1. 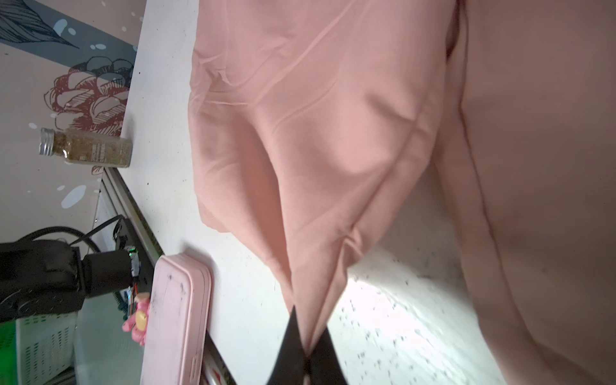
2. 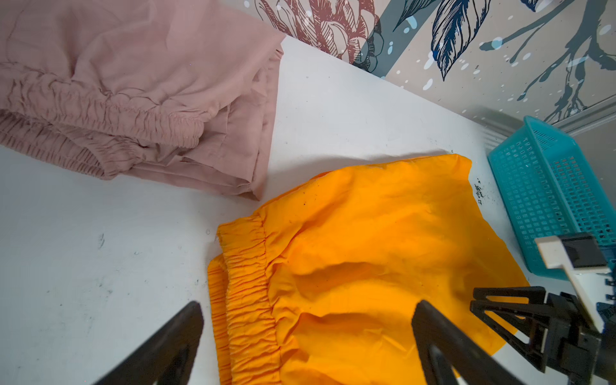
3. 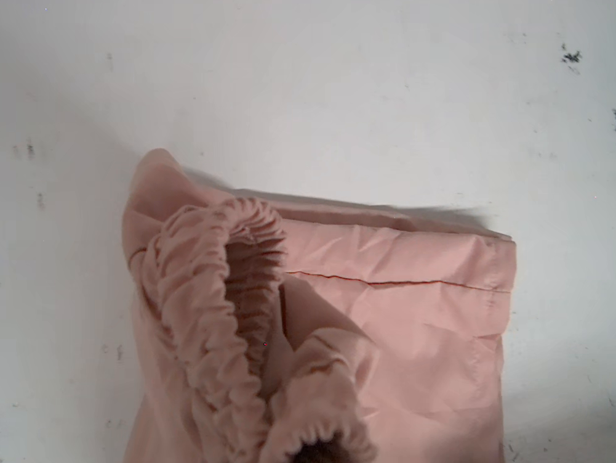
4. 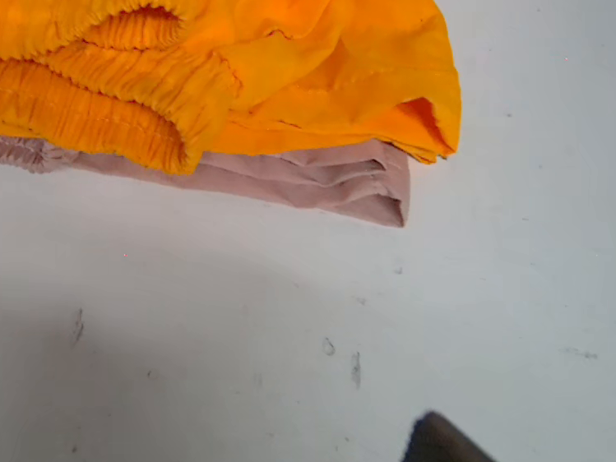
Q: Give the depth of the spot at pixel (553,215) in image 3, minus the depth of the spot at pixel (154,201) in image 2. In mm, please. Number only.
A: 213
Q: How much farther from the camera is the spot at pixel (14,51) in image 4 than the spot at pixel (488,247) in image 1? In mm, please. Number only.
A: 65
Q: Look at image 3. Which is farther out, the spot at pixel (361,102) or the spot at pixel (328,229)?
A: spot at pixel (361,102)
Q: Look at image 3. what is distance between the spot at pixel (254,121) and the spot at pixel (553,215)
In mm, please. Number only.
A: 312
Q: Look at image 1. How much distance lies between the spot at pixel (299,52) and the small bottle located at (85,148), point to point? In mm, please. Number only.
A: 445
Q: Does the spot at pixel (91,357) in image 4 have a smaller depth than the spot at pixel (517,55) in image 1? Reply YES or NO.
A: NO
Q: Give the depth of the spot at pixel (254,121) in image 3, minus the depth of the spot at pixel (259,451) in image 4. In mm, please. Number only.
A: 156
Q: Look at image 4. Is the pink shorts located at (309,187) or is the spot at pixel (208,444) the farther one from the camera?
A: pink shorts located at (309,187)
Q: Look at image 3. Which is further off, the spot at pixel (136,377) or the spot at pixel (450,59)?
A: spot at pixel (450,59)
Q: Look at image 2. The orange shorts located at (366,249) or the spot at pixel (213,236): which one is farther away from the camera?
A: orange shorts located at (366,249)
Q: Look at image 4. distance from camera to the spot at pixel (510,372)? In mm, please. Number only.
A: 240
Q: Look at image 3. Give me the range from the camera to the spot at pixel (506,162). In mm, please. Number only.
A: 433
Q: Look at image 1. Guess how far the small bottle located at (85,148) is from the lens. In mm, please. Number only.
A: 377
